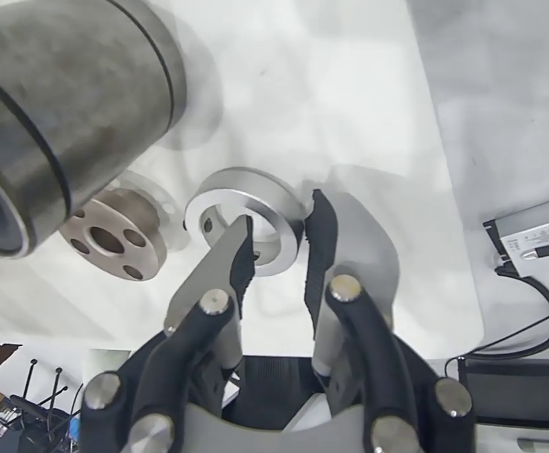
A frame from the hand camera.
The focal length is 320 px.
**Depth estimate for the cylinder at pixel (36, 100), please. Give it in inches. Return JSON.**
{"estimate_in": 2.5}

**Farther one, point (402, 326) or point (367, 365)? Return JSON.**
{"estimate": "point (402, 326)"}

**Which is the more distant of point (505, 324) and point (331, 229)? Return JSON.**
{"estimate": "point (505, 324)"}

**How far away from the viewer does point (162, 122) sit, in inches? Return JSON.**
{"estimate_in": 4.1}

